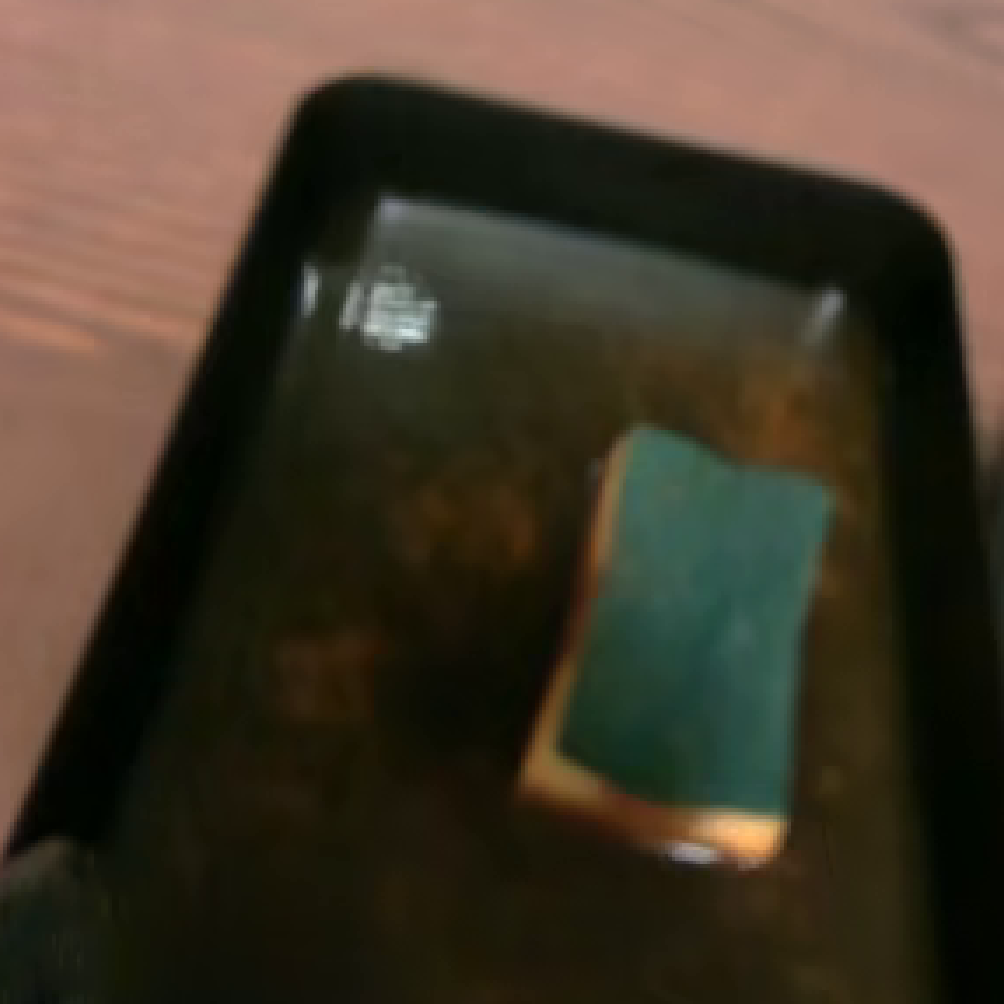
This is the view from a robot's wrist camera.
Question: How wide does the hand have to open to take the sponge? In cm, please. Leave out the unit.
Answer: 4.9

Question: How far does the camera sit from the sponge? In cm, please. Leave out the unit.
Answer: 23.2

